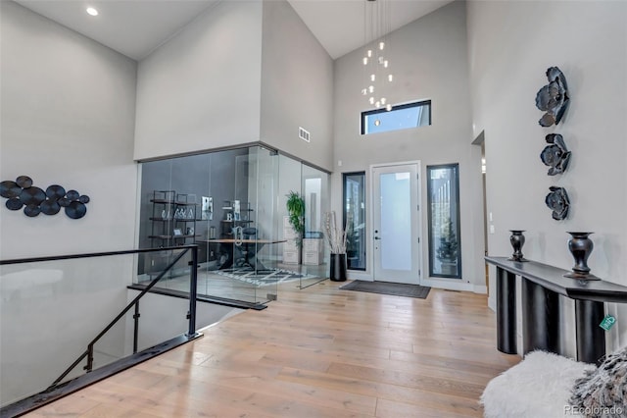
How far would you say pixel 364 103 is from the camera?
6.12 meters

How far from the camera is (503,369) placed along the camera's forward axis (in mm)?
2281

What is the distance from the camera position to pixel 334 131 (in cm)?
640

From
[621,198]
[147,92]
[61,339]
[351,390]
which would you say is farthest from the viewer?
[147,92]

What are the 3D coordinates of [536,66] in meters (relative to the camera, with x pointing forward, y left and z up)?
(2.54, -2.04, 1.30)

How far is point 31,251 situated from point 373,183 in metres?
5.82

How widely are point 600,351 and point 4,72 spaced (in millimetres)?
6861

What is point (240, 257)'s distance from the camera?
15.5 ft

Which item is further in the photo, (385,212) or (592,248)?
(385,212)

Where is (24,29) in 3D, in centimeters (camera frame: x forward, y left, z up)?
(403, 420, 259)

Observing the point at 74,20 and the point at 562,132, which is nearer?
the point at 562,132

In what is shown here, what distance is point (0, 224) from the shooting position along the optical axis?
3.81 m

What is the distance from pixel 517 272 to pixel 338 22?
532 centimetres

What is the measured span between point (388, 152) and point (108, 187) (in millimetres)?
5420

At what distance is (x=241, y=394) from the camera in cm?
194

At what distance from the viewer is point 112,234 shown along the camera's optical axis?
16.8 ft

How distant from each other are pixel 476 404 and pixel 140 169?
6267 millimetres

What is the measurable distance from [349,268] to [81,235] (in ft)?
16.3

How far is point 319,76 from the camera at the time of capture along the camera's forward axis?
589cm

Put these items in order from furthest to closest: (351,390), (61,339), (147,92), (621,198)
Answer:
1. (147,92)
2. (61,339)
3. (351,390)
4. (621,198)

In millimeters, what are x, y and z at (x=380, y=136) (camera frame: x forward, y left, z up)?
(5883, -1423, 1526)

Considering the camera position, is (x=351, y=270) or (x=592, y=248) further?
(x=351, y=270)

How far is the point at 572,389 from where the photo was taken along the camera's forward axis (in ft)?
4.35
